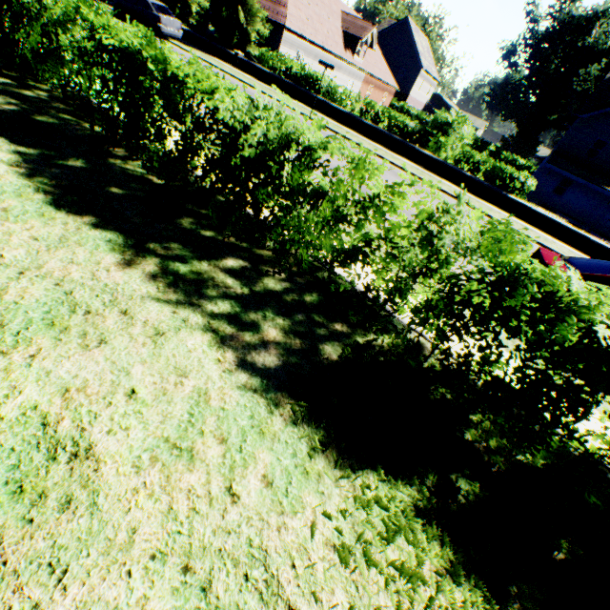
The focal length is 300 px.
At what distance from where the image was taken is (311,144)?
10.4 feet

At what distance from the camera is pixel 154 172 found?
5344 millimetres

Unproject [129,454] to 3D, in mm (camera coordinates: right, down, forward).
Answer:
(-1197, 1015, 2076)

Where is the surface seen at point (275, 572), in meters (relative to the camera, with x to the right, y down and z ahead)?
(-0.18, 1.65, 1.89)

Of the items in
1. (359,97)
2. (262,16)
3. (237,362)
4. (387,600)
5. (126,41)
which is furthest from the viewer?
(262,16)

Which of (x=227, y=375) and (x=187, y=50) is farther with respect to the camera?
(x=187, y=50)

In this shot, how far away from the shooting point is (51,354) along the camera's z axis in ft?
7.85

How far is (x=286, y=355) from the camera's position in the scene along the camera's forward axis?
10.7ft

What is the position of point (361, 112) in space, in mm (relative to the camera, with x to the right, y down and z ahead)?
(3472, -11757, 18672)

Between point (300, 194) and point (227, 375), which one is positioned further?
point (300, 194)

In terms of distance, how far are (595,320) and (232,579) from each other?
11.0 feet

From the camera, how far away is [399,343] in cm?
404

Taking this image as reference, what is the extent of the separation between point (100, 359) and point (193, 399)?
0.82 m

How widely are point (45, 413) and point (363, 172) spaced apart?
160 inches

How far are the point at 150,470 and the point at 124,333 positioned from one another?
1259 mm

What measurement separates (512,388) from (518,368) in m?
0.33

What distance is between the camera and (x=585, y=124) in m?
26.8

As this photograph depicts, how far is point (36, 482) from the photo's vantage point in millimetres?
1806

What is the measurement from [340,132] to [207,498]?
1749 cm

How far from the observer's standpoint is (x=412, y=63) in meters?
44.4

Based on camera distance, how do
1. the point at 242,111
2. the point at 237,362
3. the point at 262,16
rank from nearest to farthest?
the point at 237,362 < the point at 242,111 < the point at 262,16

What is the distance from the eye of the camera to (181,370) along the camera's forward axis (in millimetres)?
2684

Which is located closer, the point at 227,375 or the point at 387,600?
the point at 387,600
